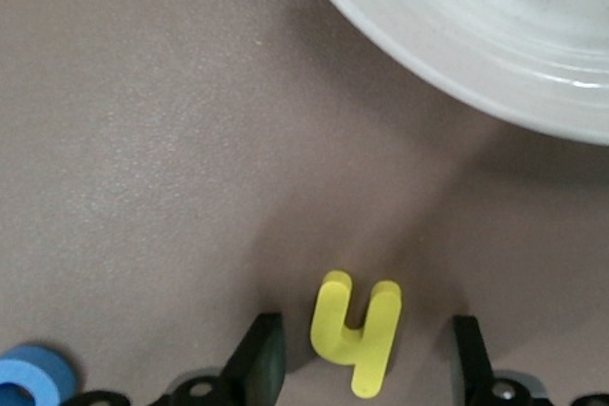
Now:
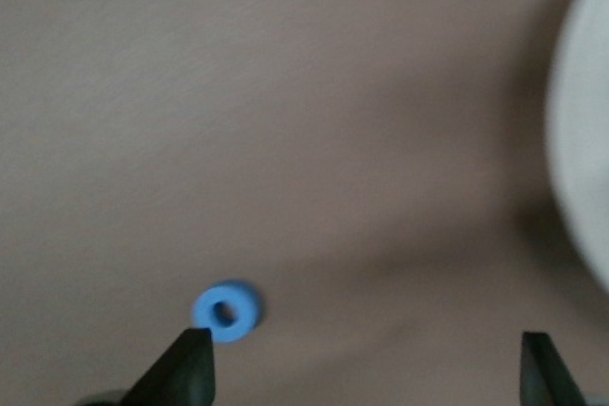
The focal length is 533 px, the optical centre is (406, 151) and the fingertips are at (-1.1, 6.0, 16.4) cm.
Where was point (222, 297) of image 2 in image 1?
[4, 377]
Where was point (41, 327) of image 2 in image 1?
out of view
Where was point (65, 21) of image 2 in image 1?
out of view
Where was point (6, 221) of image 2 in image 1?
out of view
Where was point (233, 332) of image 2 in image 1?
out of view
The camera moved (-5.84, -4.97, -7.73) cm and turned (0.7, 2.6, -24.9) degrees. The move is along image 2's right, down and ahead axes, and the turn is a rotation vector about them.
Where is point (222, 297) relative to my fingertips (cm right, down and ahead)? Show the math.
Match in image 1: (4, 377)
Lens distortion: small
With the camera's turn undone = (4, 377) rotated by (-0.7, -2.6, 24.9) degrees = (-99, 189)
Parallax in x = -99 − 222 = -321 px
Pixels from centre = -99 − 406 = -505 px
Depth = (focal length × move right − pixels from centre × move ahead) ÷ parallax = (533 × (-5.84) − (-505) × (-7.73)) ÷ (-321) = (-3112.72 − 3903.65) ÷ (-321) = -7016.37 ÷ (-321) = 21.9 cm
Right of the camera = (x − centre x) × depth ÷ focal length = (222 − 406) × 21.9 ÷ 533 = -7.6 cm
Down from the camera = (y − centre y) × depth ÷ focal length = (297 − 151) × 21.9 ÷ 533 = 6.0 cm
Offset = (right, down, depth) − fingertips = (-7.6, 6.0, 21.9) − (-1.1, 6.0, 16.4) = (-6.5, 0.0, 5.5) cm
Would the fingertips close on that exact spot? no
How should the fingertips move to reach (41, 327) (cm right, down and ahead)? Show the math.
Match in image 1: out of view, so can't triangulate
Estimated depth ≈ 22.8 cm
Right of the camera ≈ -15.8 cm
Down from the camera ≈ 7.6 cm
Offset = (right, down, depth) − fingertips = (-15.8, 7.6, 22.8) − (-1.1, 6.0, 16.4) = (-14.7, 1.6, 6.4) cm
Would the fingertips close on that exact spot? no
